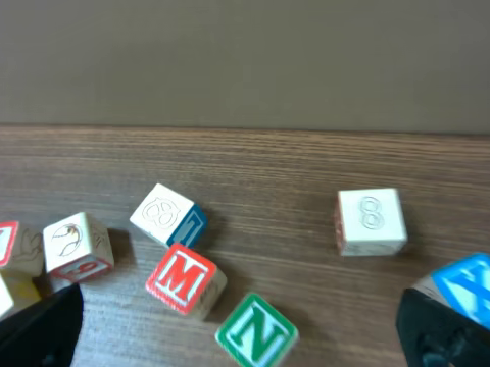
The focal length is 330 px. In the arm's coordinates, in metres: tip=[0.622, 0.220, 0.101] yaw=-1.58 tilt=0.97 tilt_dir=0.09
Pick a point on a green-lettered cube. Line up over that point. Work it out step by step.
Green-lettered cube: pixel (257, 334)
Spot straight below the gripper: (260, 333)
Offset right in the image ≈ -0.001 m
Offset up in the image ≈ -0.001 m
Image right, in the arm's axes = (cos(yaw), sin(yaw)) = (cos(-1.58), sin(-1.58)) = (-0.009, -1.000)
Image up, in the arm's axes = (-sin(yaw), cos(yaw)) = (1.000, -0.009)
Move = offset right * image right + offset up * image up = -0.001 * (-0.009, -1.000) + (-0.001) * (1.000, -0.009) = (-0.001, 0.001) m
New position = tip + move = (0.622, 0.220) + (-0.001, 0.001) = (0.621, 0.221) m
Length of the move = sqrt((-0.001)^2 + 0.001^2) = 0.001 m
Already lined up (within 0.02 m)? 0.001 < 0.02, so yes
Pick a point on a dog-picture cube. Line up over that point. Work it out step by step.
Dog-picture cube: pixel (371, 228)
Spot straight below the gripper: (260, 333)
Offset right in the image ≈ 0.059 m
Offset up in the image ≈ 0.050 m
Image right, in the arm's axes = (cos(yaw), sin(yaw)) = (cos(-1.58), sin(-1.58)) = (-0.009, -1.000)
Image up, in the arm's axes = (-sin(yaw), cos(yaw)) = (1.000, -0.009)
Move = offset right * image right + offset up * image up = 0.059 * (-0.009, -1.000) + 0.050 * (1.000, -0.009) = (0.049, -0.059) m
New position = tip + move = (0.622, 0.220) + (0.049, -0.059) = (0.671, 0.161) m
Length of the move = sqrt(0.049^2 + (-0.059)^2) = 0.077 m
Already lined up (within 0.02 m)? 0.077 >= 0.02, so no
